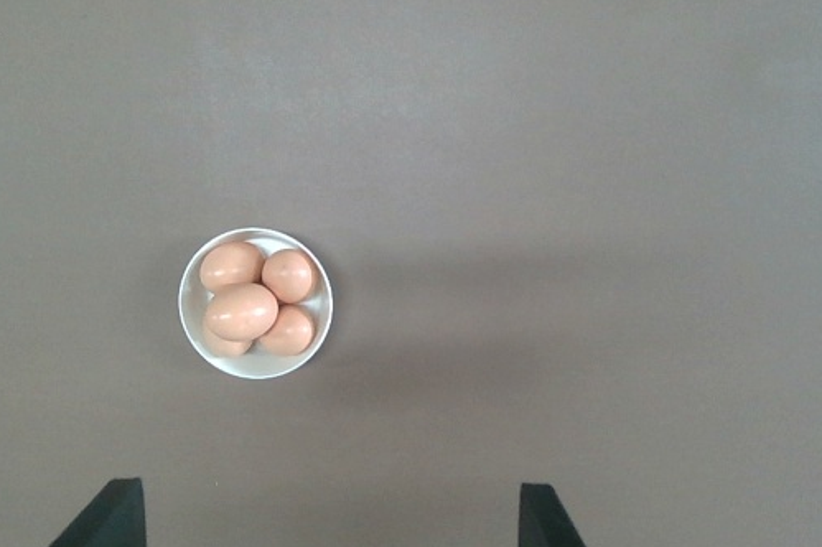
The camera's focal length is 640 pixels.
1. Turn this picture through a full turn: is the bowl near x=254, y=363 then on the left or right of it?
left
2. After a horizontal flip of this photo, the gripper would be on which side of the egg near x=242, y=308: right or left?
left
